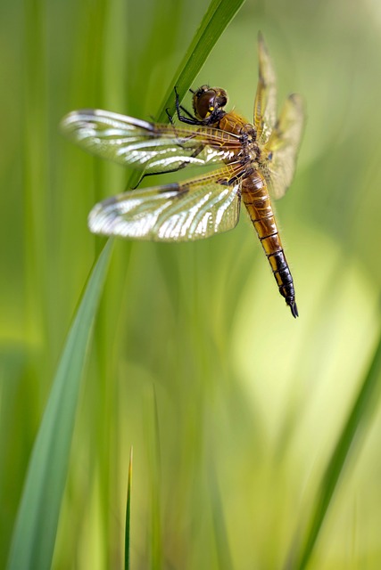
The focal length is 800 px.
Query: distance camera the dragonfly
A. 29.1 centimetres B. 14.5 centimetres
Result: B. 14.5 centimetres
